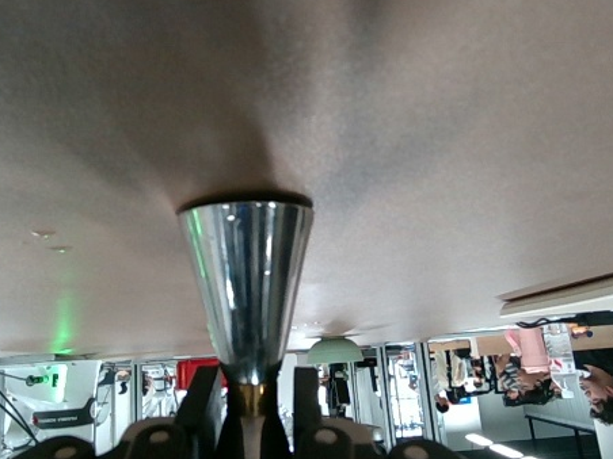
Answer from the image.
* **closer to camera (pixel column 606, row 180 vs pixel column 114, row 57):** Pixel column 114, row 57.
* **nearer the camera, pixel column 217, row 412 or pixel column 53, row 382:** Pixel column 217, row 412.
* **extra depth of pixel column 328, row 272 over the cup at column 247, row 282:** 13.9 cm.
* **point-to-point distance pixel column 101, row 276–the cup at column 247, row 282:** 13.0 cm.
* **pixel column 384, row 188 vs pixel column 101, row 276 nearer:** Pixel column 384, row 188.
